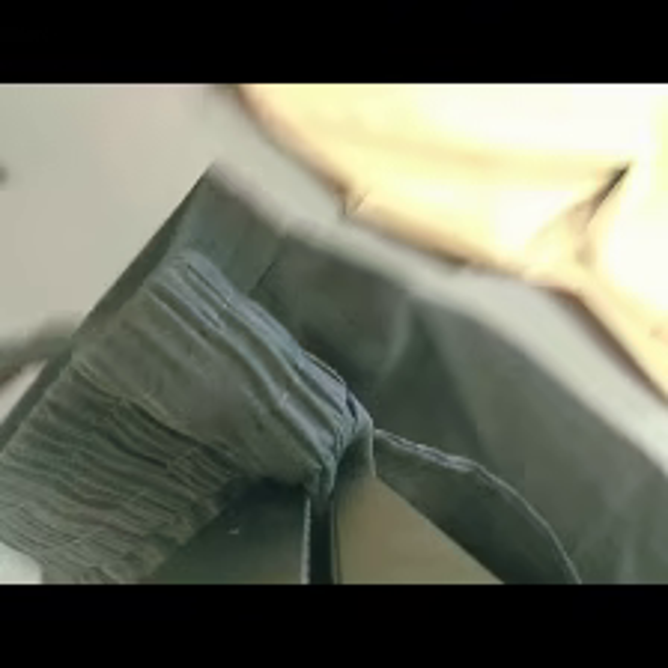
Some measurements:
### What's the depth to the spot at pixel <654, 457>?
44.0 cm

### the camera and the spot at pixel <505, 257> more than 70 cm apart?
no

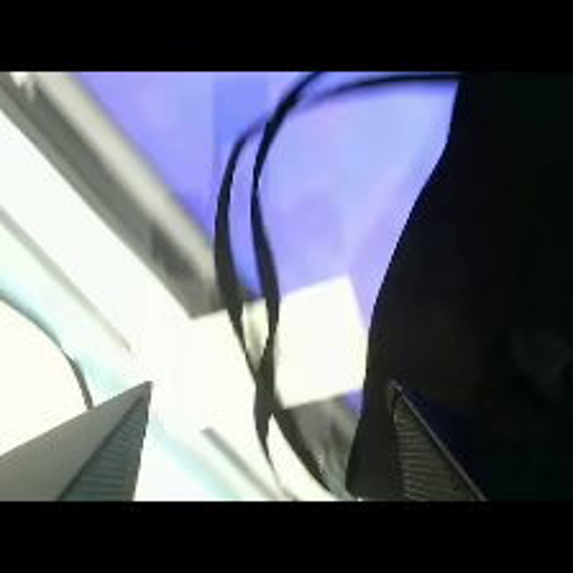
### What's the depth to the spot at pixel <538, 333>?
26.6 cm

### the camera and the spot at pixel <241, 103> more than 10 cm apart?
yes

